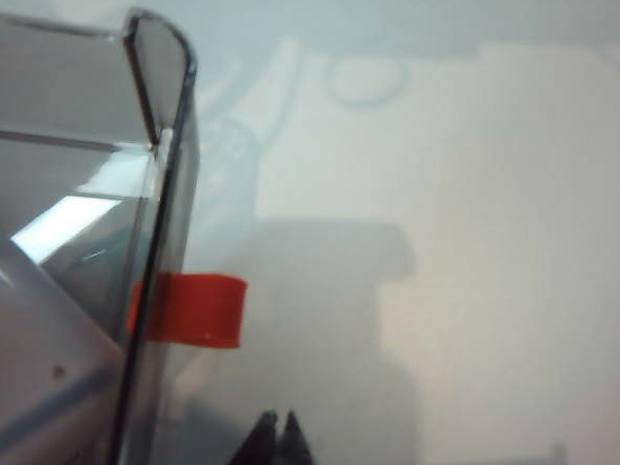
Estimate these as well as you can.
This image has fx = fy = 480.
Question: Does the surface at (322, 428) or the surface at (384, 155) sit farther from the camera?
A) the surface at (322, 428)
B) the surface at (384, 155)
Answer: B

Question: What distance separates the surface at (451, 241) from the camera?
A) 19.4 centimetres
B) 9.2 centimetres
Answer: A

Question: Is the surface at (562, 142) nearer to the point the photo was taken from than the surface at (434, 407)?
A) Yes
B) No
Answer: B

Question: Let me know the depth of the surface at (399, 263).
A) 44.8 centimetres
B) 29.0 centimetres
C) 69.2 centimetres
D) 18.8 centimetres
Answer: D

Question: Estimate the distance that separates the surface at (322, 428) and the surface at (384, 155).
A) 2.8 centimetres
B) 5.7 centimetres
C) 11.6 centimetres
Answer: C

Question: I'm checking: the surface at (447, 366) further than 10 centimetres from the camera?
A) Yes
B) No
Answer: A

